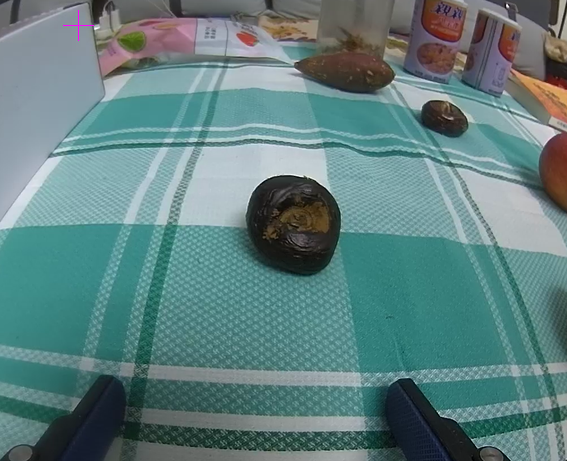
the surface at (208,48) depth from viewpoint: 13.3 in.
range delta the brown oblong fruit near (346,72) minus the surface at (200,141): 2.9 in.
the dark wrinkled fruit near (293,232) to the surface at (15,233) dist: 6.0 in.
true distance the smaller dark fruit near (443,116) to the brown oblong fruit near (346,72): 3.8 in.
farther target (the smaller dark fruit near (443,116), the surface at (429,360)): The smaller dark fruit near (443,116).
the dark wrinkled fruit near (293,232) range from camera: 5.4 in.
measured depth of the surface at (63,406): 3.7 in.
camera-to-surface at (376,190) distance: 7.7 in.
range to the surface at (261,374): 4.4 in.
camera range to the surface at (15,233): 6.0 in.
